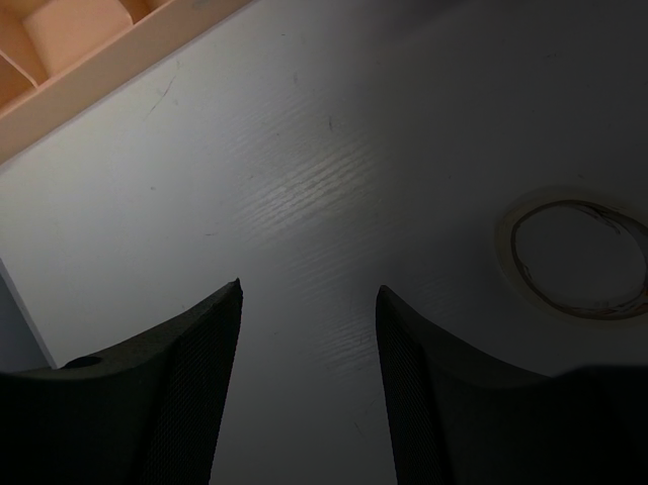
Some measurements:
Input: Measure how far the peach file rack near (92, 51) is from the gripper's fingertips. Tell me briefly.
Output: roughly 24.7cm
